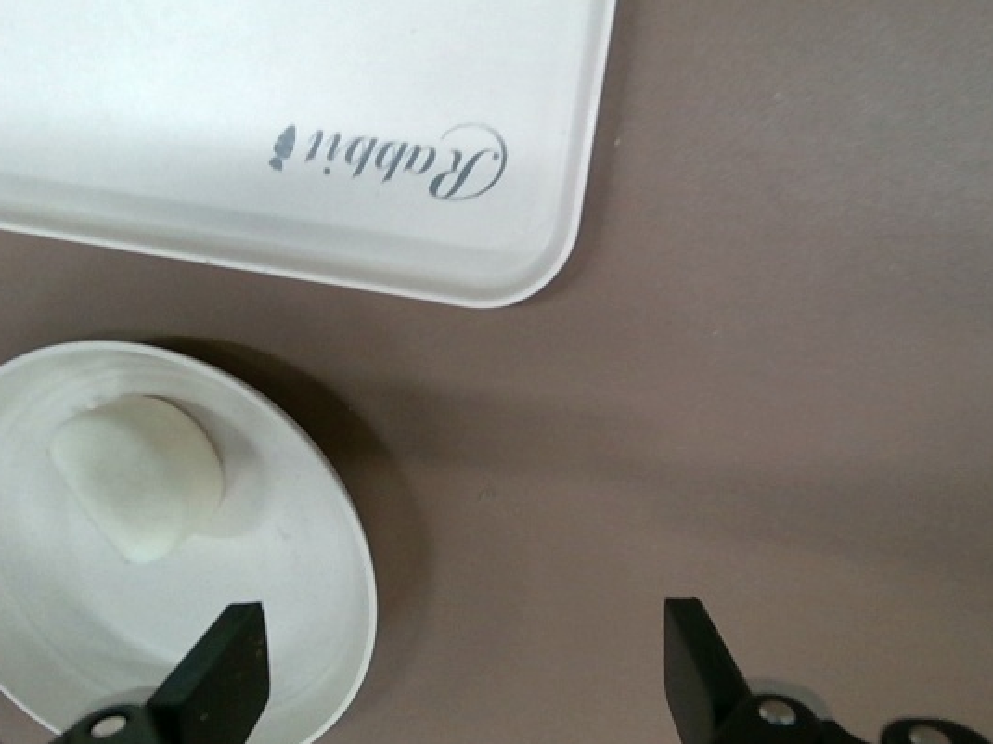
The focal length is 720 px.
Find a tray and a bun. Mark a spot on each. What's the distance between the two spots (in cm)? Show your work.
Tray: at (251, 75), depth ≈ 25.6 cm
Bun: at (140, 481), depth ≈ 26.4 cm
Difference across the image ≈ 15.4 cm
Depth difference = 26.4 - 25.6 = 0.8 cm
Straight-line distance = √(difference across the image² + depth difference²) = √(15.4² + 0.8²) = 15.4 cm
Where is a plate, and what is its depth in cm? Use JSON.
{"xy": [28, 596], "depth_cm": 32.5}
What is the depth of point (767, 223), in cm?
24.9
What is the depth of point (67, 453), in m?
0.26
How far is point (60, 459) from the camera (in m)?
0.26
